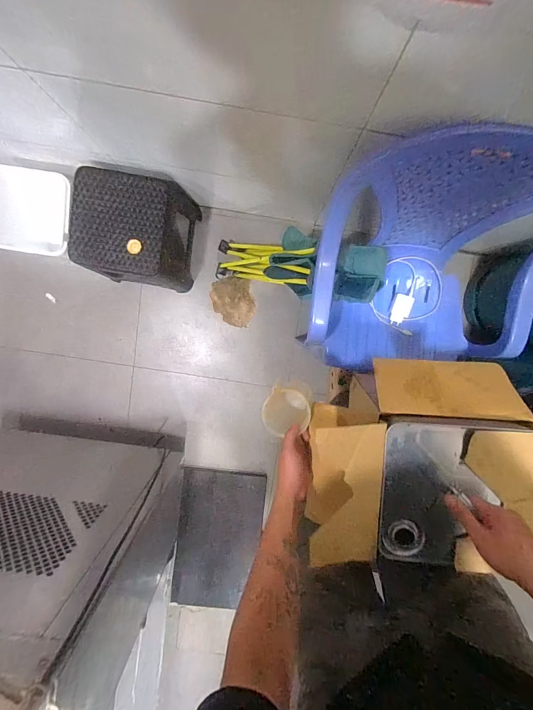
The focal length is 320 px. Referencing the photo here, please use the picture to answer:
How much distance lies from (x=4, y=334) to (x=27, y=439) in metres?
0.398

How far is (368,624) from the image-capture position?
1.665ft

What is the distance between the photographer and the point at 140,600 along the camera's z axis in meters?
0.784

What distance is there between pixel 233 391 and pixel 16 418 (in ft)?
2.744

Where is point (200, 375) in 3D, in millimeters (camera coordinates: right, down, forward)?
(-250, 78, 1203)

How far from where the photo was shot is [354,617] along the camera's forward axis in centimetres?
51.8

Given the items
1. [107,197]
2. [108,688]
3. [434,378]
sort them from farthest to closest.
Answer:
[107,197], [108,688], [434,378]

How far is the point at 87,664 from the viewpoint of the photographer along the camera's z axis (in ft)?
1.785

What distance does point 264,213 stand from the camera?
44.58 inches

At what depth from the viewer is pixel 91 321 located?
1228mm

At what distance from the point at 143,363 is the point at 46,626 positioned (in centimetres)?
81.7

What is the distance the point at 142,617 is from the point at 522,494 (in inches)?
36.57

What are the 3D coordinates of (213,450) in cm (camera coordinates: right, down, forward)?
(-20.4, 36.3, 121.1)

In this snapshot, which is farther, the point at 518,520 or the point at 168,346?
the point at 168,346

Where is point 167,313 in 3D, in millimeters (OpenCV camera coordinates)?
(-363, -154, 1166)

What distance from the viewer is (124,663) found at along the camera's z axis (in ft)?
2.429

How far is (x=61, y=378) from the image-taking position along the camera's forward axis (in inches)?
48.96

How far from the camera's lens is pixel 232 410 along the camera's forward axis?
47.94 inches

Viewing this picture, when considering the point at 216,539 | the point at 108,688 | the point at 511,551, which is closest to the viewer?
the point at 511,551

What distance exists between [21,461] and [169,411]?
0.494 m

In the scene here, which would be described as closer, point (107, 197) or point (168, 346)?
point (107, 197)

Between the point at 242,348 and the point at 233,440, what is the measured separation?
35.3 centimetres
